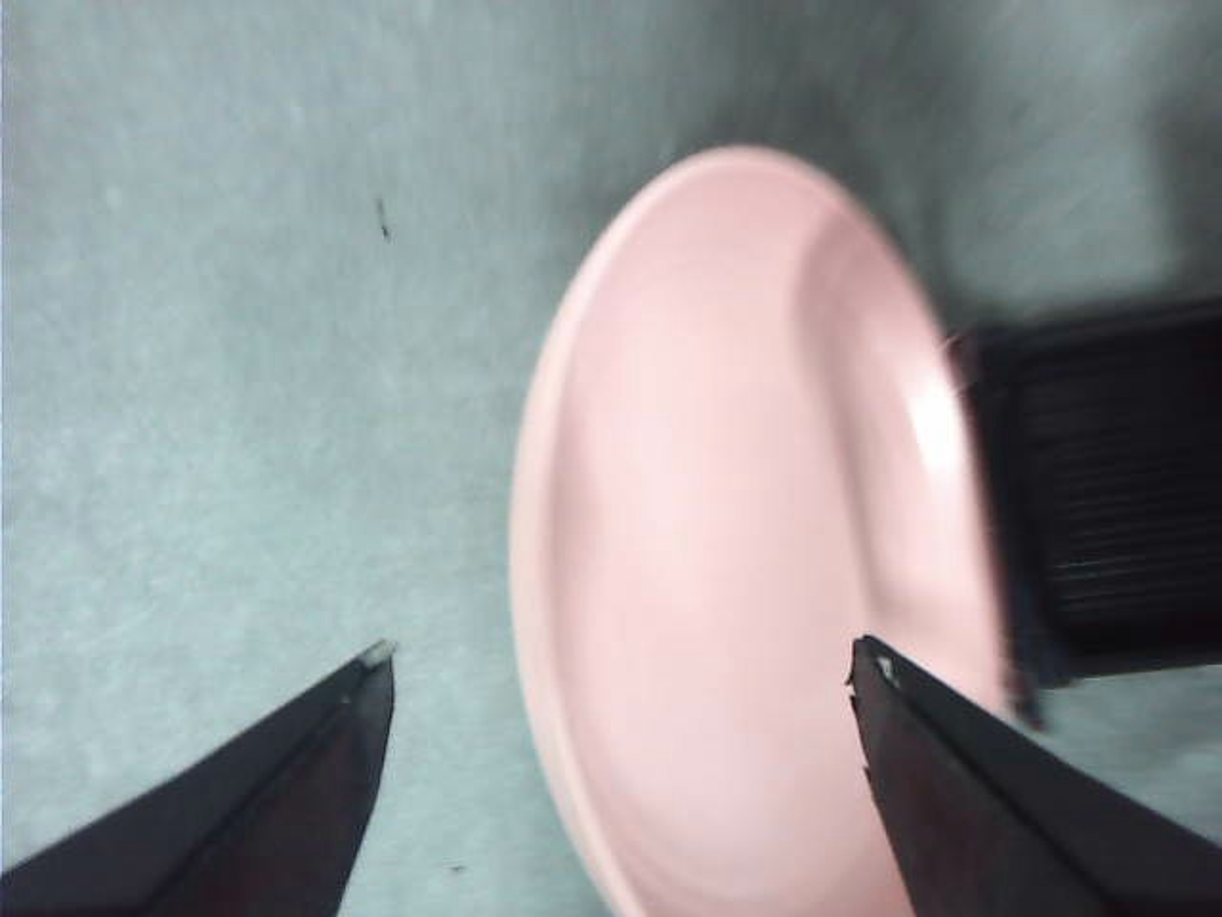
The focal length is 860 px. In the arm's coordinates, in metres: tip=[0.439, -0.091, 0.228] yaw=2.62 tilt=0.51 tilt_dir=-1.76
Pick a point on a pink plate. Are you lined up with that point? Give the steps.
Pink plate: at (745, 533)
Spot straight below the gripper: (705, 617)
Error right in the image ~ 0.010 m
Error up in the image ~ 0.022 m
Image right, in the arm's axes = (cos(yaw), sin(yaw)) = (cos(2.62), sin(2.62)) = (-0.867, 0.498)
Image up, in the arm's axes = (-sin(yaw), cos(yaw)) = (-0.498, -0.867)
Move = error right * image right + error up * image up = 0.010 * (-0.867, 0.498) + 0.022 * (-0.498, -0.867) = (-0.020, -0.014) m
Goal = tip + move = (0.439, -0.091) + (-0.020, -0.014) = (0.419, -0.105) m
Distance to move = sqrt((-0.020)**2 + (-0.014)**2) = 0.024 m
Lined up (within 0.02 m)? 0.024 >= 0.02, so no
